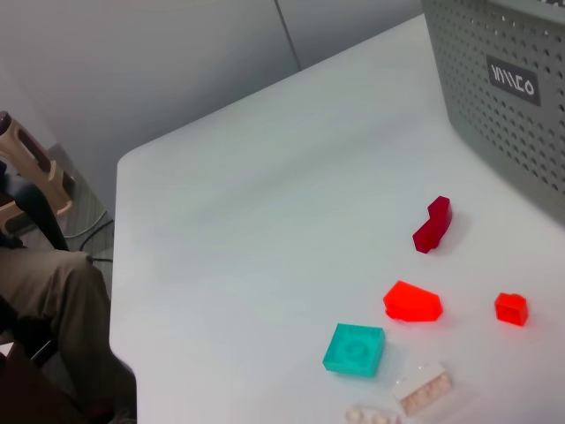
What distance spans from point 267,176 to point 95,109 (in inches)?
15.96

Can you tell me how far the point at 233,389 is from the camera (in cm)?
36.9

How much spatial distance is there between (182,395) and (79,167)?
625mm

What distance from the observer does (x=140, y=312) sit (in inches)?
18.69

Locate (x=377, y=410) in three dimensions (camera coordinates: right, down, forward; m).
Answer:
(0.053, 0.116, 0.319)

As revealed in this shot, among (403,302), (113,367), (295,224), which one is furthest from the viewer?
(113,367)

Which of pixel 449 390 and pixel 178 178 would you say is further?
pixel 178 178

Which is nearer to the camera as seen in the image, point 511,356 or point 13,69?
point 511,356

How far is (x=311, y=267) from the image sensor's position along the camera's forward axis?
0.440m

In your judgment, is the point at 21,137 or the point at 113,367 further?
the point at 21,137

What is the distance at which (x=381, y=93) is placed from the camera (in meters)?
0.636

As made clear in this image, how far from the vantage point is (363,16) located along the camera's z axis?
0.830m

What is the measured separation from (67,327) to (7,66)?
0.562 meters

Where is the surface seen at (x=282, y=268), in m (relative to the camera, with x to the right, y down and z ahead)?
(-0.005, 0.046, 0.451)

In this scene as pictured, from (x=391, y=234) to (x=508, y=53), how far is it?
16.2cm

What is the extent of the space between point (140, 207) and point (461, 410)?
446mm

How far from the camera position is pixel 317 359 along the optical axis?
1.193ft

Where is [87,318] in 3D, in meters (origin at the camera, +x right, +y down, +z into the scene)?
(-0.422, 0.219, 1.136)

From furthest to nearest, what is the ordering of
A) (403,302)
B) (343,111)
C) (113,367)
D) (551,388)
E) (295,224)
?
(113,367) > (343,111) > (295,224) > (403,302) > (551,388)

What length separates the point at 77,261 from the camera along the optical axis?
3.730 ft

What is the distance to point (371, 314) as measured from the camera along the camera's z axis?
0.377 metres

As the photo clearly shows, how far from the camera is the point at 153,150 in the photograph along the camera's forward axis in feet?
2.474

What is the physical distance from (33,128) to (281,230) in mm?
2796
